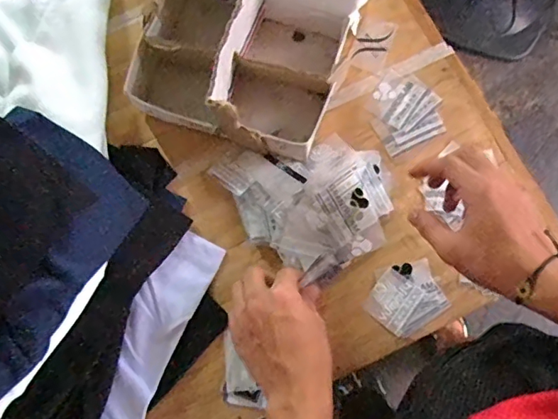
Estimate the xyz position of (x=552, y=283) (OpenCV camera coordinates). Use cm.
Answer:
(21.6, 5.8, 40.7)

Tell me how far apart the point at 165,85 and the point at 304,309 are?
1.001ft

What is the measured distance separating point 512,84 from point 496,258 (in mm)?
1167

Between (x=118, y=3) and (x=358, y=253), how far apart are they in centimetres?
42.0

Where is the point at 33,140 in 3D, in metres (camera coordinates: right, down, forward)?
(-0.246, -0.069, 0.516)

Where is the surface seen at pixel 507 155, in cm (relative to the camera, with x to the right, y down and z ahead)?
(25.3, -5.9, 57.0)

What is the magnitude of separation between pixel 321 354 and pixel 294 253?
0.403 ft

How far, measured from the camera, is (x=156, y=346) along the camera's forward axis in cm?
53.6

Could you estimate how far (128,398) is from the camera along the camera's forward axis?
1.718ft

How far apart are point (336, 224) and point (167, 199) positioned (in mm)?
184

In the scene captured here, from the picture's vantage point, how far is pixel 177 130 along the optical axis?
0.593 m

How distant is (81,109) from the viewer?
0.546 m

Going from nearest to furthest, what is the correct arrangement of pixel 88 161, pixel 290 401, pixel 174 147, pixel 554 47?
pixel 290 401
pixel 88 161
pixel 174 147
pixel 554 47

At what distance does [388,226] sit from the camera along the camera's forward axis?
1.821 ft

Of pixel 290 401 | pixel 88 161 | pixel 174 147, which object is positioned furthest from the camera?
pixel 174 147

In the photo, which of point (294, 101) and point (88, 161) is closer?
point (88, 161)

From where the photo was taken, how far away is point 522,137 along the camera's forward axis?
4.635 feet

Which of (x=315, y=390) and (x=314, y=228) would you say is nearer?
(x=315, y=390)

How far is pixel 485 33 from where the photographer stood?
141.6cm

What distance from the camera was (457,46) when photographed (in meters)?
1.437

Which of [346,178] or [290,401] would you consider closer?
[290,401]

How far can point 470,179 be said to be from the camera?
1.449ft

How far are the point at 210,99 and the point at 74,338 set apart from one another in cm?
27.4
